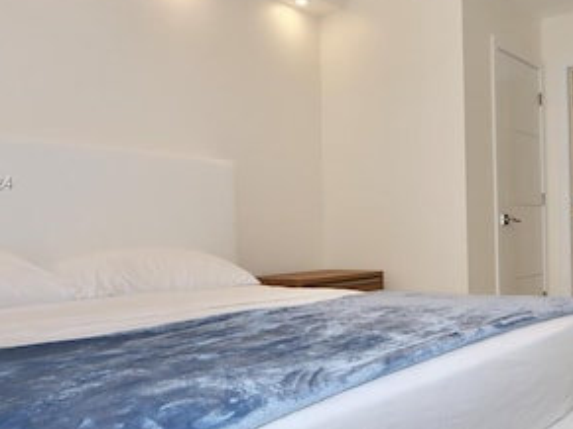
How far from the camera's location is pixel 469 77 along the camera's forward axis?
3.74 meters

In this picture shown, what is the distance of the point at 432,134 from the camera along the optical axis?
3.84m

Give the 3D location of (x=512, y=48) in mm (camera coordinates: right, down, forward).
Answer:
(1617, -1190, 4224)

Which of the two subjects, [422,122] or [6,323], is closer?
[6,323]

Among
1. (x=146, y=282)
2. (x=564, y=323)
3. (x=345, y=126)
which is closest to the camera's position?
(x=564, y=323)

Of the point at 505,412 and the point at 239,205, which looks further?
the point at 239,205

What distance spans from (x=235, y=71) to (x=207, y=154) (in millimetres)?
570

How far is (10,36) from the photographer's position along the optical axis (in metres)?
2.97

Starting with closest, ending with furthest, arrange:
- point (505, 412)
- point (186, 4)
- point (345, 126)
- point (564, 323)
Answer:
point (505, 412) < point (564, 323) < point (186, 4) < point (345, 126)

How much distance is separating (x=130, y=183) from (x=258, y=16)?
1.51 meters

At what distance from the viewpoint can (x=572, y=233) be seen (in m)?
4.41

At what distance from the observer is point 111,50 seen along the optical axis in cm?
331

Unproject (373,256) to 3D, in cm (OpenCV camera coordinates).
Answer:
(59, 28, 418)

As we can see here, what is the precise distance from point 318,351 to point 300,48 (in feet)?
10.9

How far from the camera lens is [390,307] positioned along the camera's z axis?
2.03 metres

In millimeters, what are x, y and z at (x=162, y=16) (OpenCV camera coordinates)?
(-659, -1092, 3547)

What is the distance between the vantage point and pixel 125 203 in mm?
3202

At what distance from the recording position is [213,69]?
12.4ft

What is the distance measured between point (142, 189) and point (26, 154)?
568 mm

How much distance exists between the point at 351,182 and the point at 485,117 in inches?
39.9

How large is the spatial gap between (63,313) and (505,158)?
117 inches

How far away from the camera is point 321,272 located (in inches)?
164

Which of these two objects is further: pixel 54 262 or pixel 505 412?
pixel 54 262
